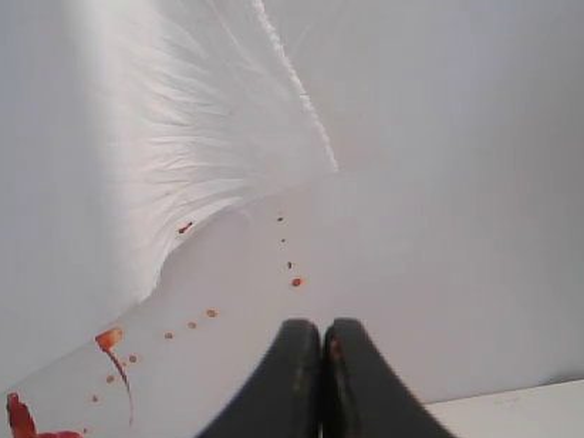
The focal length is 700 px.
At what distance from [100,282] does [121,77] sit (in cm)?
16.5

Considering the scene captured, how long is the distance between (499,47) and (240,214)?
10.37 inches

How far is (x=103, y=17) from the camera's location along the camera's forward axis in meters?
0.521

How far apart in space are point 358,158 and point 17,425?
35.5cm

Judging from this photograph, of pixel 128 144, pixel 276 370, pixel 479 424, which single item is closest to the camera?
pixel 276 370

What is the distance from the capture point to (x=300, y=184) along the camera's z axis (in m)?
0.608

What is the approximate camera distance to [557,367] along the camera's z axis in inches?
26.42

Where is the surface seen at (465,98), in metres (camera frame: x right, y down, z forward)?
(0.149, -0.103, 0.596)

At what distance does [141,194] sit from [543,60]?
1.149 feet

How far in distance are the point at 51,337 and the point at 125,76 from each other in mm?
250

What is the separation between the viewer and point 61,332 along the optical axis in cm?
62.8

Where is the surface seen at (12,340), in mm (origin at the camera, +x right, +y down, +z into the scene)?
(-249, 108, 636)

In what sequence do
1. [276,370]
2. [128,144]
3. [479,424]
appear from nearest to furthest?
[276,370] → [128,144] → [479,424]

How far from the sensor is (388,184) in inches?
24.36

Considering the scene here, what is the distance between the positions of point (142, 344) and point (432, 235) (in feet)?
0.943

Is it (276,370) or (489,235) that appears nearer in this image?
(276,370)

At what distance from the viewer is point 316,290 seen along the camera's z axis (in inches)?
25.60

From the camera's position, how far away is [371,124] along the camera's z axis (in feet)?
1.976

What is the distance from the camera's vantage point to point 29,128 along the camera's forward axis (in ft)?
1.810

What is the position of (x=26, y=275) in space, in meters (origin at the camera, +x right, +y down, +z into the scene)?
(-0.225, 0.047, 0.604)

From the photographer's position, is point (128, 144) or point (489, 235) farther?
point (489, 235)

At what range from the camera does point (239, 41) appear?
56.3 cm

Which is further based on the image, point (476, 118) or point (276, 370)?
point (476, 118)
